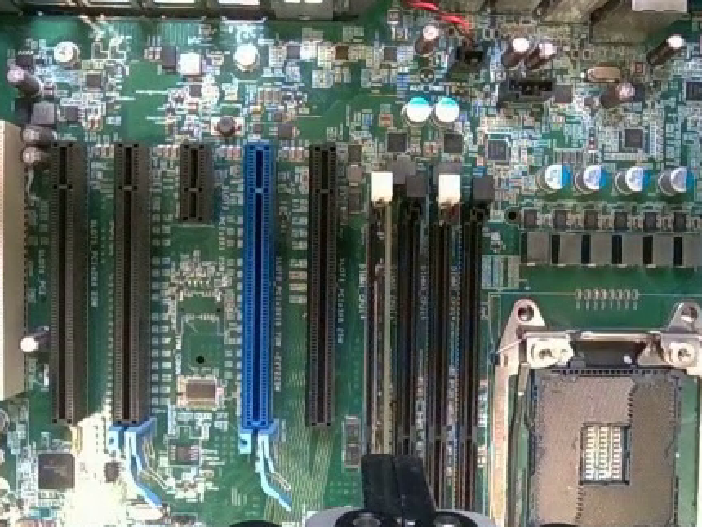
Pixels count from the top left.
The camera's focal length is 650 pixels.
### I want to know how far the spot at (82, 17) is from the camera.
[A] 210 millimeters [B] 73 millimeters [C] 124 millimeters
[A] 210 millimeters

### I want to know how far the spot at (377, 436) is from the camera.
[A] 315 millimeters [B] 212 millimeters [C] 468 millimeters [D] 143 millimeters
[B] 212 millimeters

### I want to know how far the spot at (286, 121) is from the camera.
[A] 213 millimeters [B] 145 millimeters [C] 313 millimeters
[A] 213 millimeters

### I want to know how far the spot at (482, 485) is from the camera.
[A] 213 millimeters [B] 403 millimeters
[A] 213 millimeters

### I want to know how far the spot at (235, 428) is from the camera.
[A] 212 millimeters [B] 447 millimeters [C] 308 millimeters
[A] 212 millimeters

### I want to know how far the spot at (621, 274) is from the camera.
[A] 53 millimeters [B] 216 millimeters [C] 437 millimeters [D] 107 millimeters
[B] 216 millimeters

